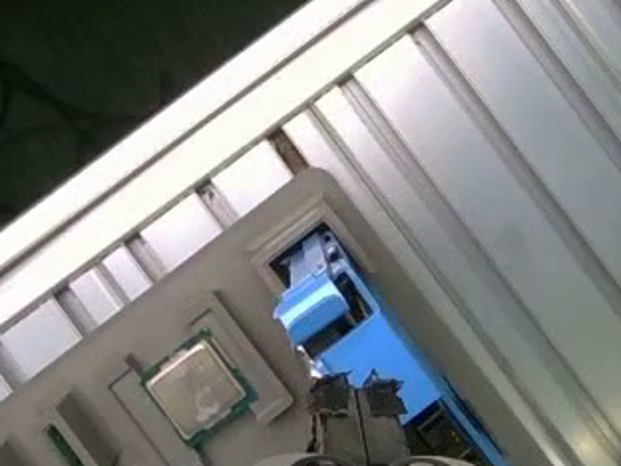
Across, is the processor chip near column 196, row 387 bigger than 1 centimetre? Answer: Yes
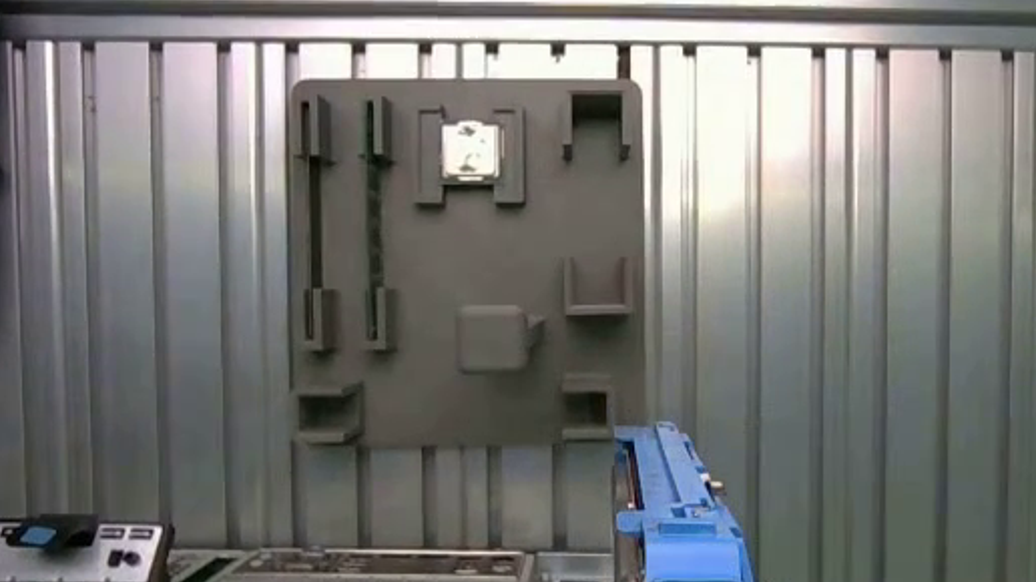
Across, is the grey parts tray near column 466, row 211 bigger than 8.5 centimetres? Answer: Yes
